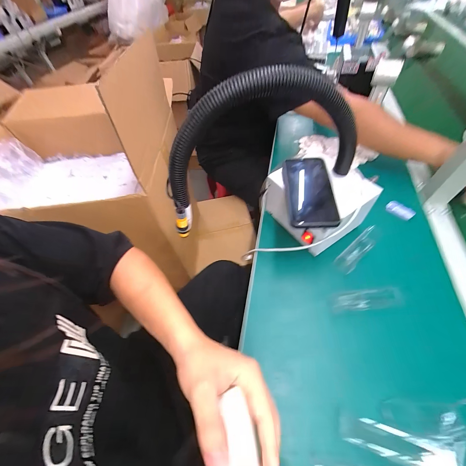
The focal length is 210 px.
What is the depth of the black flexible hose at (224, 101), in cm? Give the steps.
Edges: (167, 183), (350, 111)
True size ≈ 30.0 cm
Size in the image = √((350 − 167)² + (183 − 111)²) = 197 px
Depth = focal length × true size / size in the image = 210 × 30.0 / 197 = 32.0 cm
